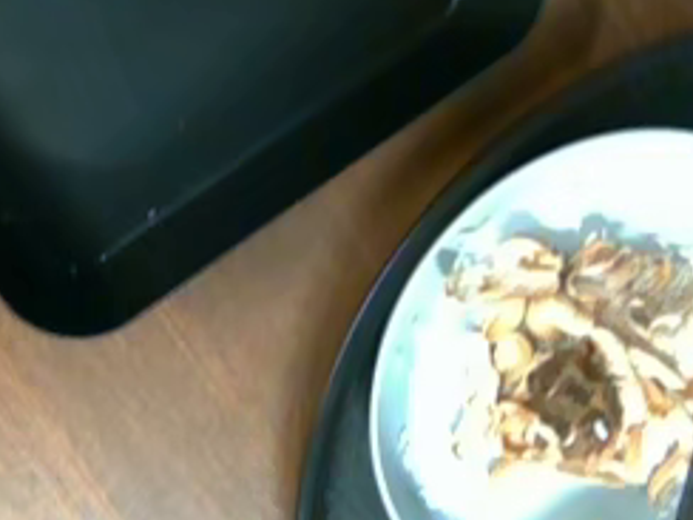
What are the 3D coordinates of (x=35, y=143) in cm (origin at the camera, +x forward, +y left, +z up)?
(28.3, 9.9, 3.7)

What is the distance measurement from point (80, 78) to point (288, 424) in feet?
0.469

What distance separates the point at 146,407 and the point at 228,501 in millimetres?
48

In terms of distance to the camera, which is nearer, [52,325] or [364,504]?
[52,325]

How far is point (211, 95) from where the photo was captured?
0.295 m

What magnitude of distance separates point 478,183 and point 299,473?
12.4cm

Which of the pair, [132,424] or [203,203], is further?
[132,424]

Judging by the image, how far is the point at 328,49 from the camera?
30.2 cm

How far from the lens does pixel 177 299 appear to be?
1.026ft

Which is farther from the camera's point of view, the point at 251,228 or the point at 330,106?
the point at 330,106

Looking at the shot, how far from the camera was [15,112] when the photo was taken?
0.914 ft

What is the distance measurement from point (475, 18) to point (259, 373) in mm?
142

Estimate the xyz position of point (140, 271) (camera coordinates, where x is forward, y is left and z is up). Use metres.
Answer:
(0.291, 0.066, -0.004)

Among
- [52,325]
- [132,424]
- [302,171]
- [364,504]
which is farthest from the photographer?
[364,504]

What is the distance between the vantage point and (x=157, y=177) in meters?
0.298

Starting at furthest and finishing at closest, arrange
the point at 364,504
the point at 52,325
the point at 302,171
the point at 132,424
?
the point at 364,504
the point at 132,424
the point at 302,171
the point at 52,325

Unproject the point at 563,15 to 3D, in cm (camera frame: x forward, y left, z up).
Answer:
(32.5, -7.5, 8.5)

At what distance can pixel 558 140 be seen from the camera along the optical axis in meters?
0.330

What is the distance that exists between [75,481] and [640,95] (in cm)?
24.0

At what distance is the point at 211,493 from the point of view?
33.7cm

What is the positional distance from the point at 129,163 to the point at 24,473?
114 millimetres

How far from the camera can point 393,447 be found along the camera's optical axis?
1.104 ft

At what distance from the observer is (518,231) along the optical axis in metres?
0.333
